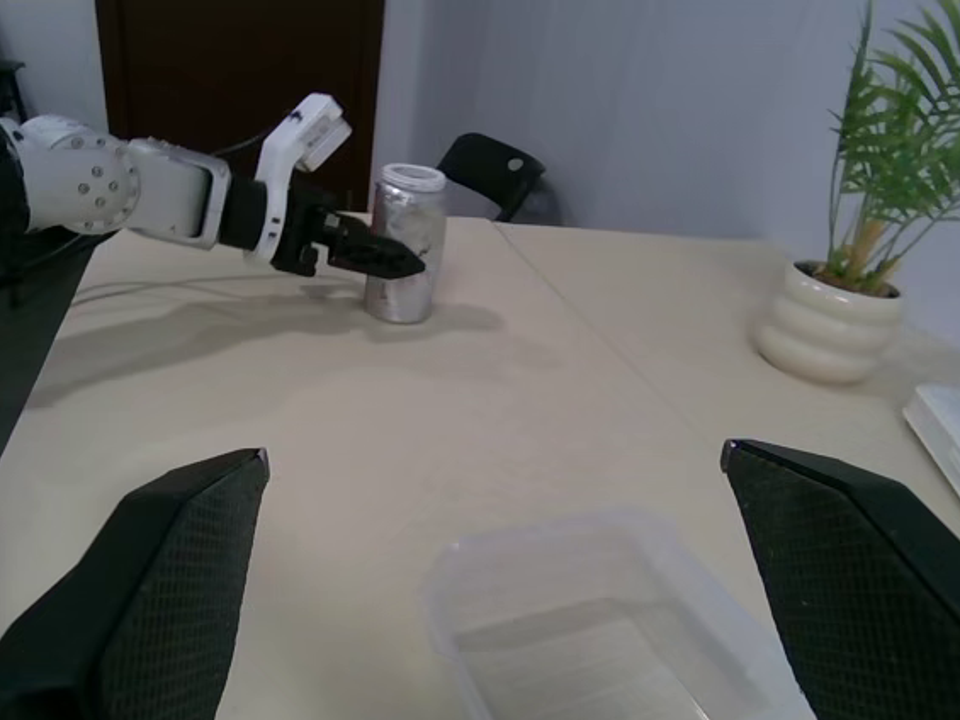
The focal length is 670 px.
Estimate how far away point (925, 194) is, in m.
0.47
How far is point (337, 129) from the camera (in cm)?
45.0
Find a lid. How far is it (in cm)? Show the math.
Position in the image: (412, 177)
Edges: (382, 174), (446, 182)
Size in pixels = √((446 − 382)² + (182 − 174)²) = 64 px
Actual size ≈ 4.6 cm
Distance = focal length × actual size ÷ size in pixels = 670 × 4.6 ÷ 64 = 48.2 cm
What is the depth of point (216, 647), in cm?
7.9
